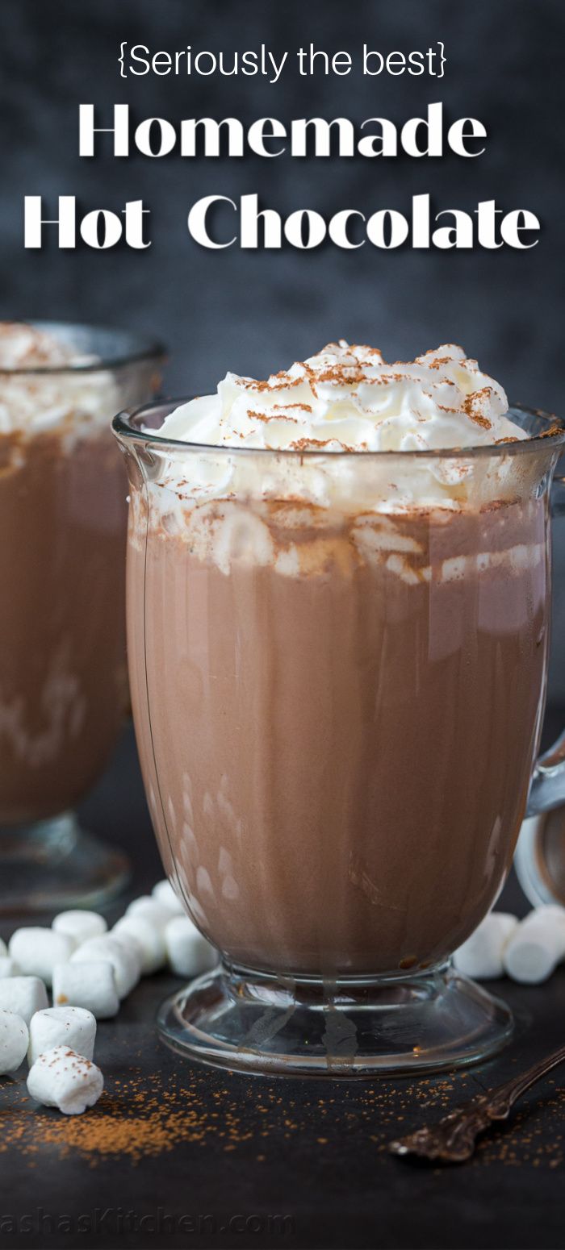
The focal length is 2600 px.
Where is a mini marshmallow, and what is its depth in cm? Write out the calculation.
Position in the image: (65, 1080)
Endpoints: (30, 1069), (100, 1093)
Span in the image = sqrt((100 - 30)**2 + (1093 - 1069)**2) = 74 px
Physical span ~ 1.4 cm
Depth = focal length * physical span / span in the image = 2600 * 1.4 / 74 = 49.2 cm
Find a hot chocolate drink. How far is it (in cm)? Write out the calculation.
Position in the image: (337, 659)
Endpoints: (328, 974), (348, 349)
Span in the image = sqrt((348 - 328)**2 + (974 - 349)**2) = 625 px
Physical span ~ 12.2 cm
Depth = focal length * physical span / span in the image = 2600 * 12.2 / 625 = 50.8 cm
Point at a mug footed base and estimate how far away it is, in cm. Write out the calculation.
Position in the image: (335, 1022)
Endpoints: (157, 1022), (512, 1025)
Span in the image = sqrt((512 - 157)**2 + (1025 - 1022)**2) = 355 px
Physical span ~ 7.2 cm
Depth = focal length * physical span / span in the image = 2600 * 7.2 / 355 = 52.7 cm
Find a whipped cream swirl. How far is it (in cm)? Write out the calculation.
Position in the image: (351, 406)
Endpoints: (164, 422), (506, 399)
Span in the image = sqrt((506 - 164)**2 + (422 - 399)**2) = 343 px
Physical span ~ 6.7 cm
Depth = focal length * physical span / span in the image = 2600 * 6.7 / 343 = 50.8 cm
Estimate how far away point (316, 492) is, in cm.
49.4
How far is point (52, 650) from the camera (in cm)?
62.5
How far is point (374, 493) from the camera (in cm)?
49.4
